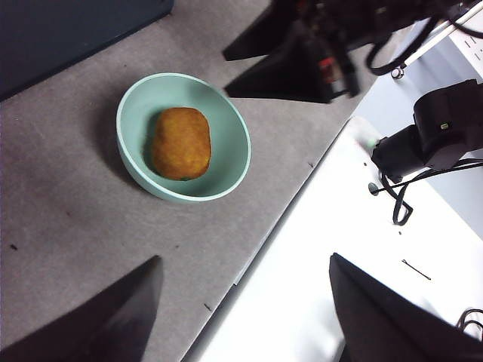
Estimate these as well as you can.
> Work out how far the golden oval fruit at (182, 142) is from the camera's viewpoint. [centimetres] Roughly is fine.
30
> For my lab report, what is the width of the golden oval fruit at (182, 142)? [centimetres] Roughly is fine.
5
